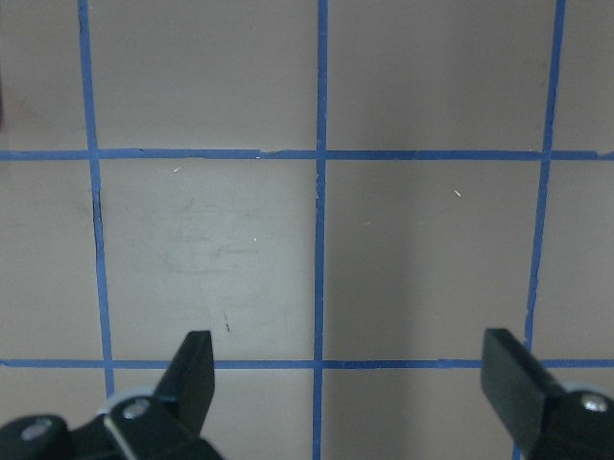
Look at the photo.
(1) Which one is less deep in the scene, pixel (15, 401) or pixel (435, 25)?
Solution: pixel (435, 25)
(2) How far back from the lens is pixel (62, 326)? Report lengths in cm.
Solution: around 50.8 centimetres
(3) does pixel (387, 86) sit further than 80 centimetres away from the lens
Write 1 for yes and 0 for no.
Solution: 0
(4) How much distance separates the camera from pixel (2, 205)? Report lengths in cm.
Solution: around 48.3 centimetres
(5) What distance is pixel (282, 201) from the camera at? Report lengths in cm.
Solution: around 48.5 centimetres
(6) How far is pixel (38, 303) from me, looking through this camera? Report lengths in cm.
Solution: around 50.3 centimetres
